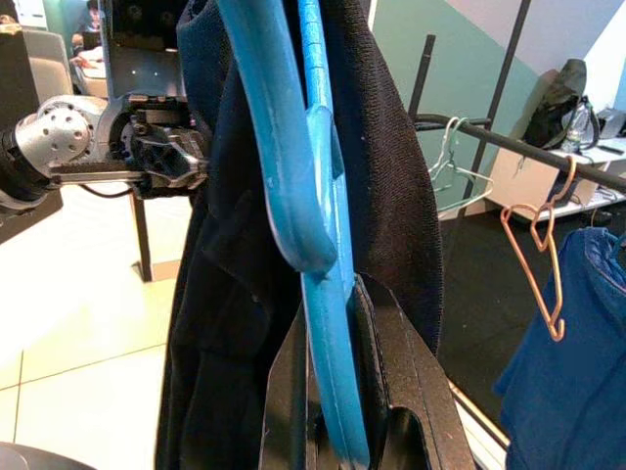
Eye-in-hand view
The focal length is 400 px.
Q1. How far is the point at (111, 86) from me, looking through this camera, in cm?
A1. 22.5

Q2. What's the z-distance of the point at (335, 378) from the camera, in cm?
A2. 6.5

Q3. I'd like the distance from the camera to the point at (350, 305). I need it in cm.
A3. 8.4

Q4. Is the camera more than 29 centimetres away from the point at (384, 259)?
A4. nope

